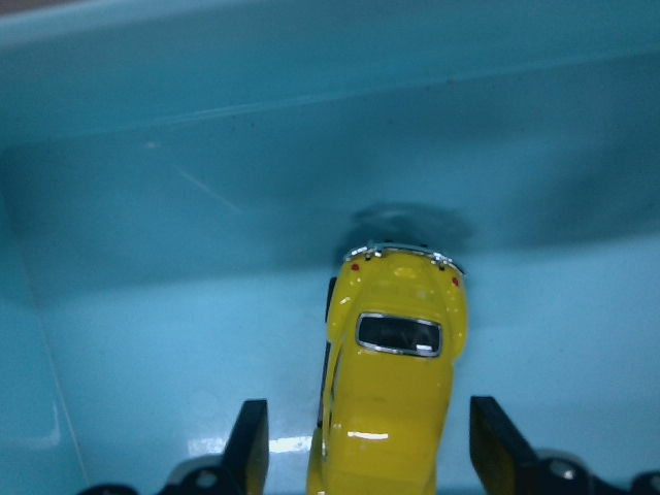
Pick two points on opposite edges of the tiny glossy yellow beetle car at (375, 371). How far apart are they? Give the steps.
Real size ≈ 3.8 cm
Edges: (324, 365), (452, 380)
Apparent size = √((452 − 324)² + (380 − 365)²) = 129 px
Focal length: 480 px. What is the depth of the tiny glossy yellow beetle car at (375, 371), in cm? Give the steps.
Depth = focal length × real size / apparent size = 480 × 3.8 / 129 = 14.1 cm
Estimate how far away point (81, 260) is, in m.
0.19
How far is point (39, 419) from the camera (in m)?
0.19
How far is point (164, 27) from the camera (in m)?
0.09
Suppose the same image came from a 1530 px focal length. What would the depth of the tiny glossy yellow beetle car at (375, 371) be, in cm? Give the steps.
Depth = focal length × real size / apparent size = 1530 × 3.8 / 129 = 45.1 cm
